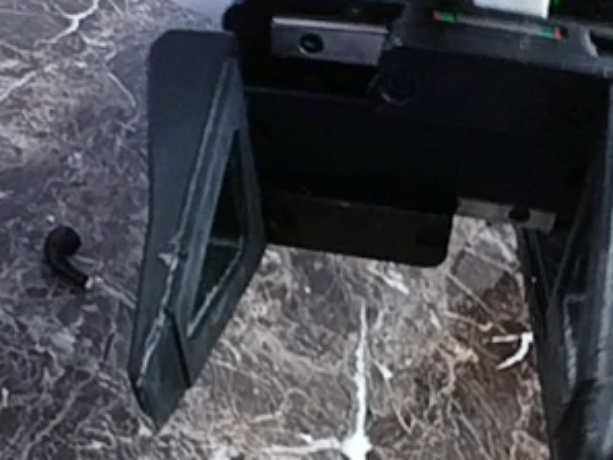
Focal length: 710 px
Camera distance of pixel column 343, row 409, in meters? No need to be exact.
0.31 meters, roughly.
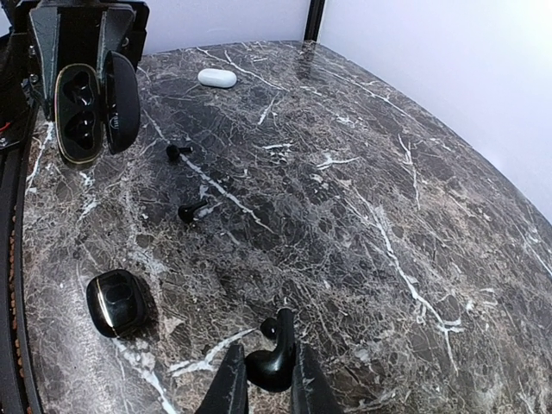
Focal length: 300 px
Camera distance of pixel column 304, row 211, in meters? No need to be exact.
0.30 meters, roughly.
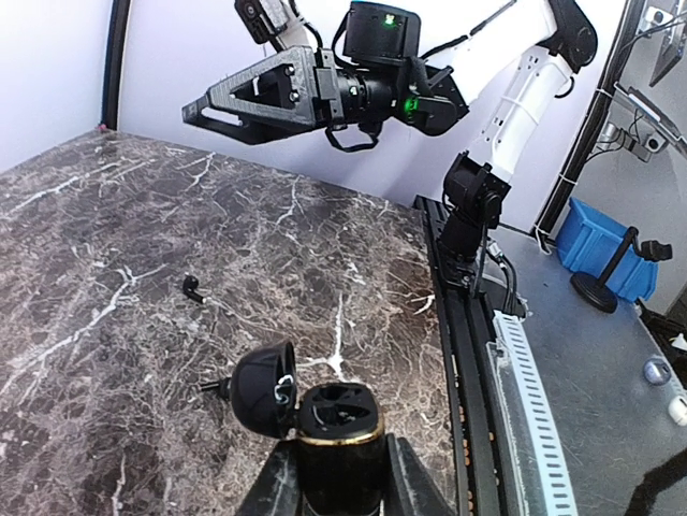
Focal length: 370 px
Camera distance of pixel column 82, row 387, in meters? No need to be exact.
0.22 meters, roughly.
